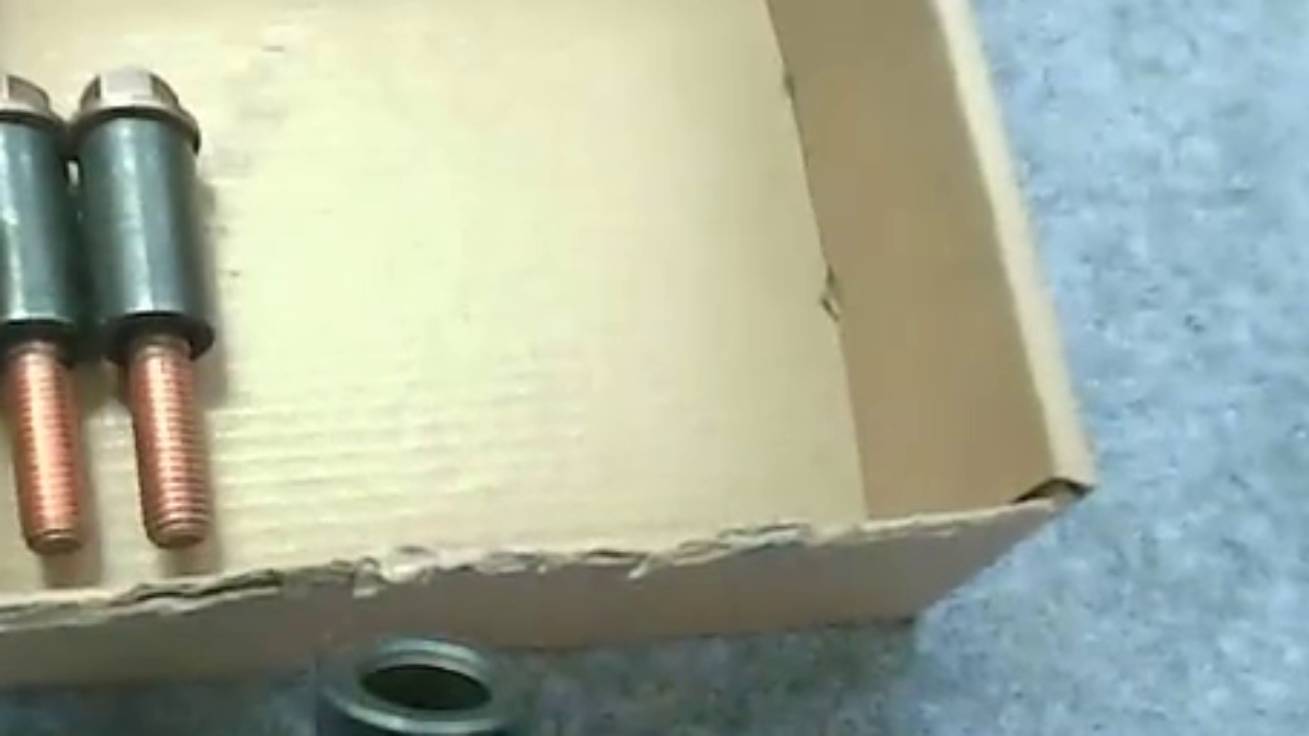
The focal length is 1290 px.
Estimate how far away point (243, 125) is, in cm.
21.7
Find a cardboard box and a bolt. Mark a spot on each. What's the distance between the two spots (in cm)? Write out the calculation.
Cardboard box: pixel (640, 320), depth ≈ 20.9 cm
Bolt: pixel (136, 133), depth ≈ 19.5 cm
Offset across the image ≈ 8.1 cm
Depth offset = 20.9 − 19.5 = 1.4 cm
Straight-line distance = √(offset across the image² + depth offset²) = √(8.1² + 1.4²) = 8.2 cm
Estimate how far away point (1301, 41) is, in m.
0.241
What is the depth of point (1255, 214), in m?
0.226
